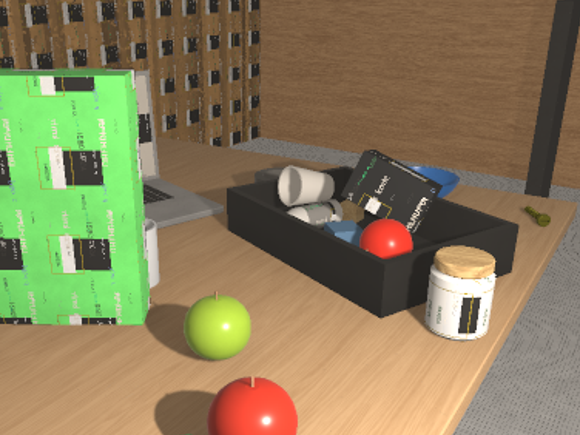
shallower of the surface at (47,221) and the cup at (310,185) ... The surface at (47,221).
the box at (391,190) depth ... 98cm.
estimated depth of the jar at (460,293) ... 77cm.
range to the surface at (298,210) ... 110cm.
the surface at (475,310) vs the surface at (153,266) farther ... The surface at (153,266).
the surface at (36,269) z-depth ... 78cm.
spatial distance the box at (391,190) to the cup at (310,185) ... 16cm.
